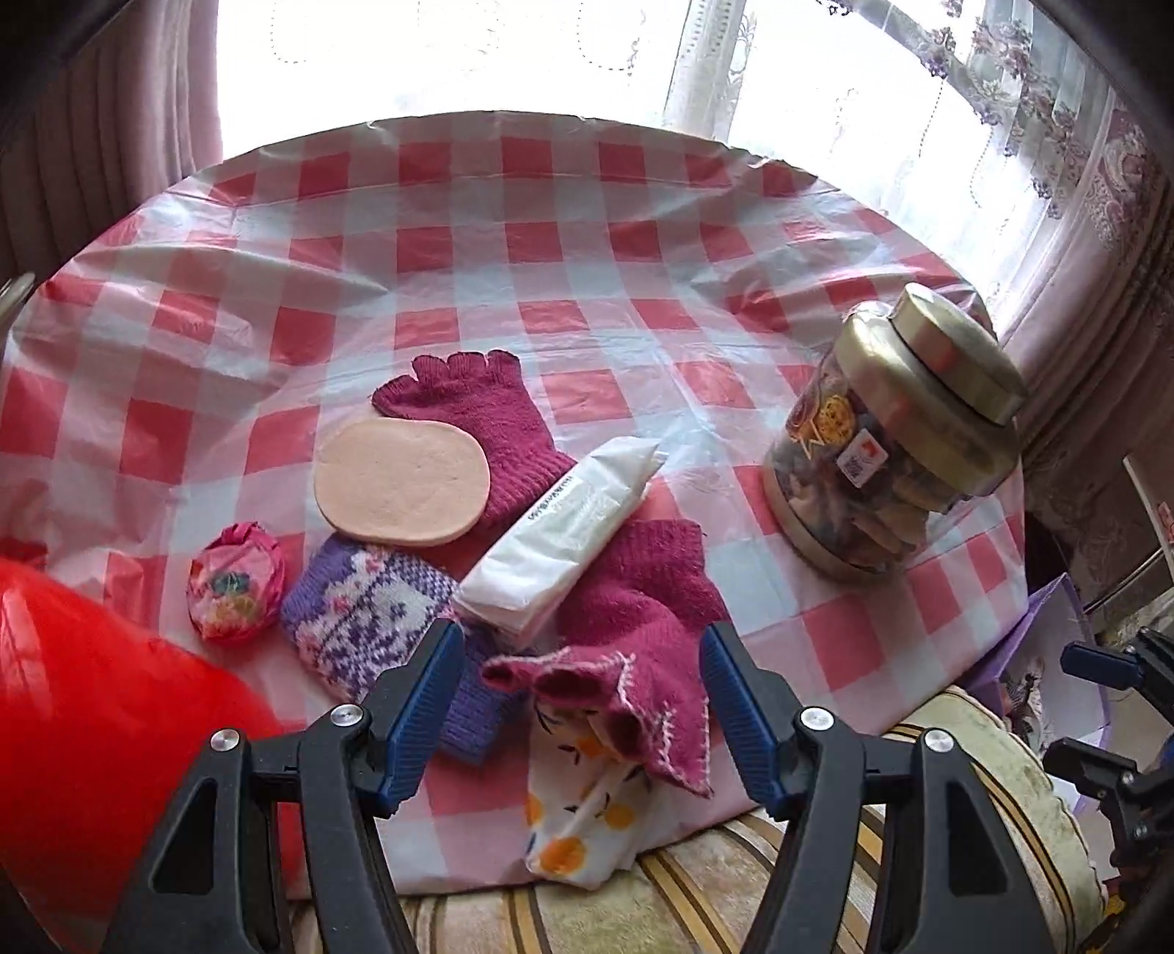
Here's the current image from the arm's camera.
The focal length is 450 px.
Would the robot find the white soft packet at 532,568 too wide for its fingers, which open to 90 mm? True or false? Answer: False.
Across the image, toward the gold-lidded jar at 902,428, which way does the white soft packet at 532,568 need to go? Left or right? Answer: Right.
